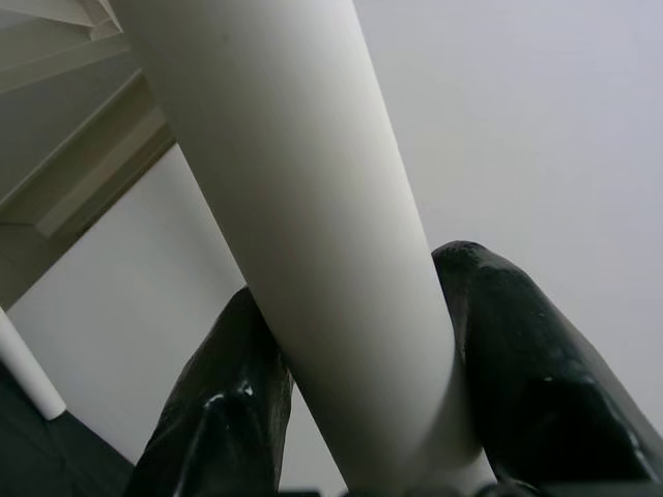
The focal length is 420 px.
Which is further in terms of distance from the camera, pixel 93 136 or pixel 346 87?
pixel 93 136

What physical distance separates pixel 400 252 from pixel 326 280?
12 mm

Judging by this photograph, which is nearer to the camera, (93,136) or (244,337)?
(244,337)

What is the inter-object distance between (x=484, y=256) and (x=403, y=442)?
35 millimetres

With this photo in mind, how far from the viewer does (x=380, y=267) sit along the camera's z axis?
0.061 m

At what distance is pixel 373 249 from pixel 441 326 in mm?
18

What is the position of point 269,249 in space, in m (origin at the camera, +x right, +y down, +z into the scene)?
(-0.009, 0.001, 0.061)

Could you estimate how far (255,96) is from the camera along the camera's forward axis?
0.056 m

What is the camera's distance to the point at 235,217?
0.061 m

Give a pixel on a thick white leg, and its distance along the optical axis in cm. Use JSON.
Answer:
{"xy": [299, 185], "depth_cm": 5.7}

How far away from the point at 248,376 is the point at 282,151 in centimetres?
3.2

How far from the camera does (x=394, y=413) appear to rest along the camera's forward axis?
0.066 metres

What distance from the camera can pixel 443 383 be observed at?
0.066 m

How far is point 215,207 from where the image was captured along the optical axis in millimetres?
63

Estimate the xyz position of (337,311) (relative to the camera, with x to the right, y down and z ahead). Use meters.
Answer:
(0.001, 0.010, 0.061)

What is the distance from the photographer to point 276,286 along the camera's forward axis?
0.207 ft

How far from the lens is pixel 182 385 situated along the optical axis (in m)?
0.060
